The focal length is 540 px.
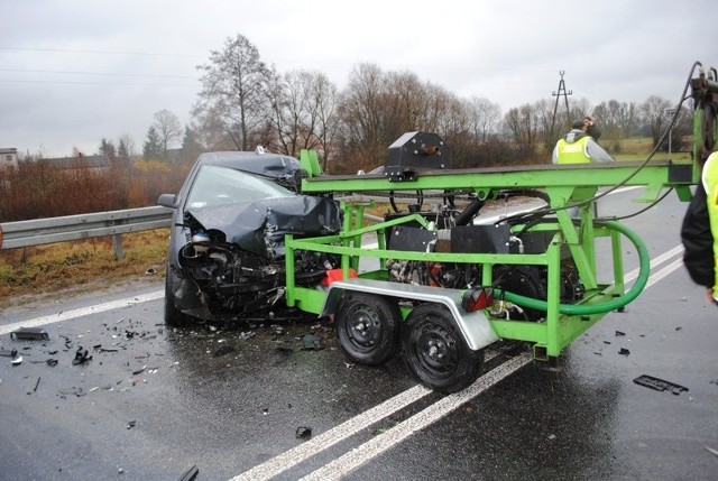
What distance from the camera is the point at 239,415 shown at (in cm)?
369

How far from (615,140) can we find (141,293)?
38940 millimetres

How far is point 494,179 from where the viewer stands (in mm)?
3893

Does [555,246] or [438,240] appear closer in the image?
[555,246]

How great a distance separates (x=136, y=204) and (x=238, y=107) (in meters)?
29.5

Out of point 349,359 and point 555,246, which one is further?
point 349,359

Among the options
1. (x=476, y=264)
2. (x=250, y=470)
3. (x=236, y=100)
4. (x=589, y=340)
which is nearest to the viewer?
(x=250, y=470)

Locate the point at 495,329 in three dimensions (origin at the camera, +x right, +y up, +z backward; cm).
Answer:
(98, -64, -388)

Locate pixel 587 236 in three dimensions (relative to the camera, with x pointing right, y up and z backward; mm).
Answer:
(1816, 36, -4270)

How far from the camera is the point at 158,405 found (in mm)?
3883

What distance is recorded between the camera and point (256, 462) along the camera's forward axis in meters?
3.09

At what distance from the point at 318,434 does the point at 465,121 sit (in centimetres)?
3865

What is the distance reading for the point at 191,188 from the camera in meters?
6.09

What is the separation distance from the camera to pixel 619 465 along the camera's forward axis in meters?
2.98

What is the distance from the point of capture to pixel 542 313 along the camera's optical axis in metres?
4.48

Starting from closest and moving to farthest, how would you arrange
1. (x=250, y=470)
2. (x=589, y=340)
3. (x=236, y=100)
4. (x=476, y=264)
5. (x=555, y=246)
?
(x=250, y=470), (x=555, y=246), (x=476, y=264), (x=589, y=340), (x=236, y=100)

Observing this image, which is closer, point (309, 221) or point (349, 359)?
point (349, 359)

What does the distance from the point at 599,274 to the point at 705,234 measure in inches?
214

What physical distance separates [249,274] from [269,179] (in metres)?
1.54

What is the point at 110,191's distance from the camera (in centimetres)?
1653

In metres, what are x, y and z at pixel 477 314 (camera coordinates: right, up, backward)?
(0.85, -0.53, -3.84)

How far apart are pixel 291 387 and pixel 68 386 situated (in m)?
1.77

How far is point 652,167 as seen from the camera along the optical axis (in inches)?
131
